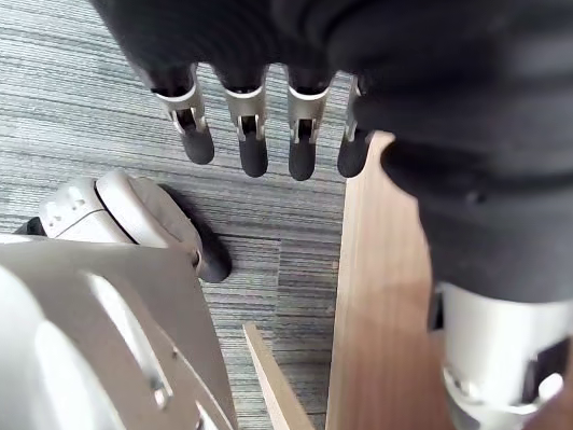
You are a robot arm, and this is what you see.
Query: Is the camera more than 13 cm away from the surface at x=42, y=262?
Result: no
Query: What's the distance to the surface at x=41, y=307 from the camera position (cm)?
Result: Estimated at 8.2 cm.
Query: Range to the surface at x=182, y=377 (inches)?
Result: It's roughly 5.0 in from the lens.
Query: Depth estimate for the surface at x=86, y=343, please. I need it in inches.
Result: About 3.4 in.
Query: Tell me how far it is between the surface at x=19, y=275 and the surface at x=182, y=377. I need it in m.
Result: Estimated: 0.071 m.
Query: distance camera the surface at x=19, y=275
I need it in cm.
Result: Depth: 8.3 cm.
